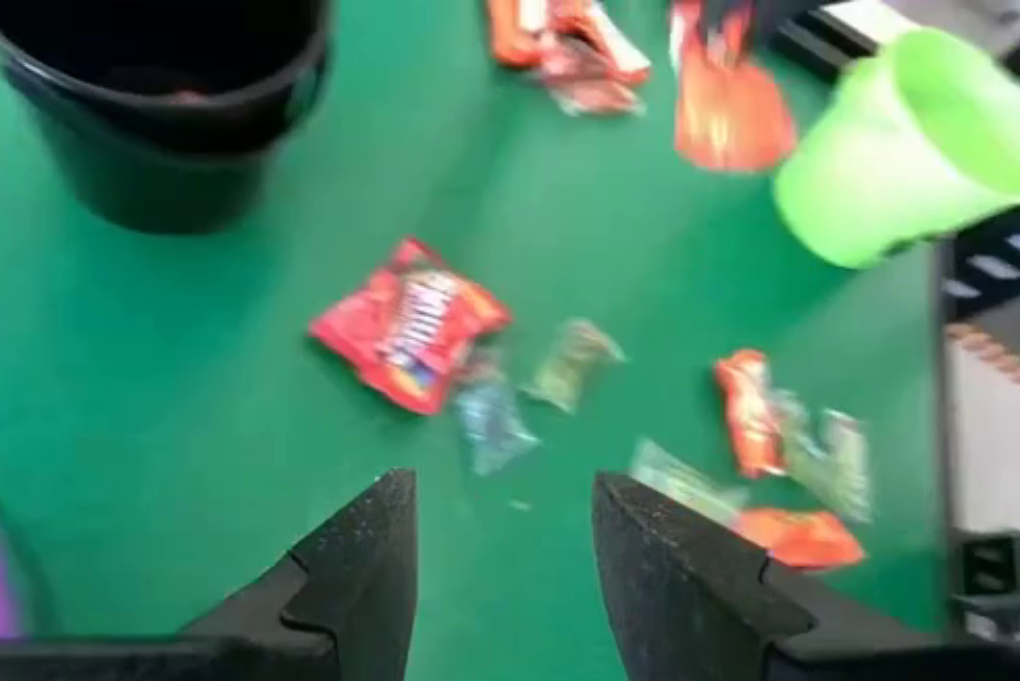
Q1. gripper aperture needed for the orange-red candy wrapper located at 406,323?
A1. A grasp on the orange-red candy wrapper located at 406,323 requires a jaw opening of about 69 mm.

